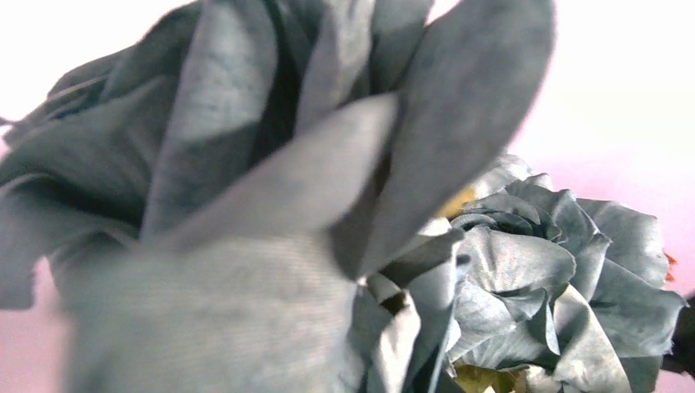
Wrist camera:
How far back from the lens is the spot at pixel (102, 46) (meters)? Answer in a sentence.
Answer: From where the picture was taken, the spot at pixel (102, 46) is about 0.341 m away.
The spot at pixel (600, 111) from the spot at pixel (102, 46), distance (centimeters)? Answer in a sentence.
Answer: The estimated distance from the spot at pixel (102, 46) to the spot at pixel (600, 111) is 63.5 cm.
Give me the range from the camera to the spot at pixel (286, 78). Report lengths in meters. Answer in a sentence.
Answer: Along the camera's viewing axis, the spot at pixel (286, 78) is 0.071 m out.
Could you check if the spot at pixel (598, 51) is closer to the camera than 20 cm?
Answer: no
